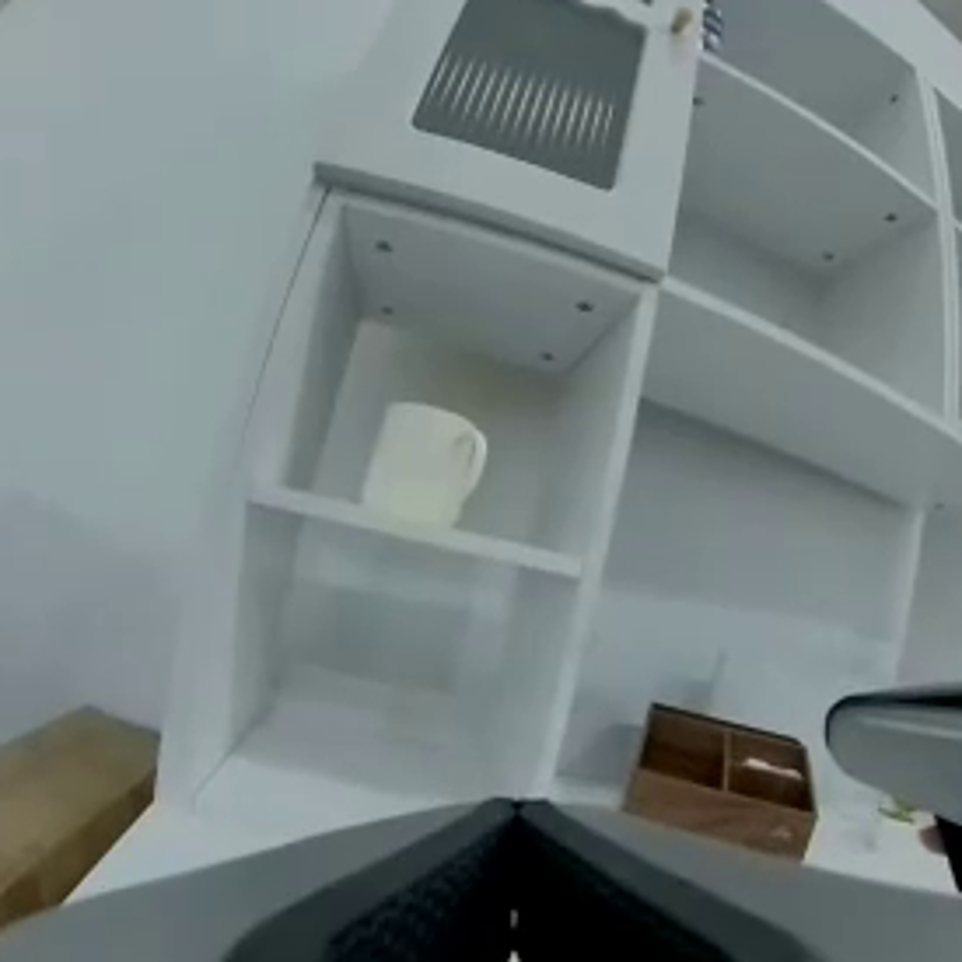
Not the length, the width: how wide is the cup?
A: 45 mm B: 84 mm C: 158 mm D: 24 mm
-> B
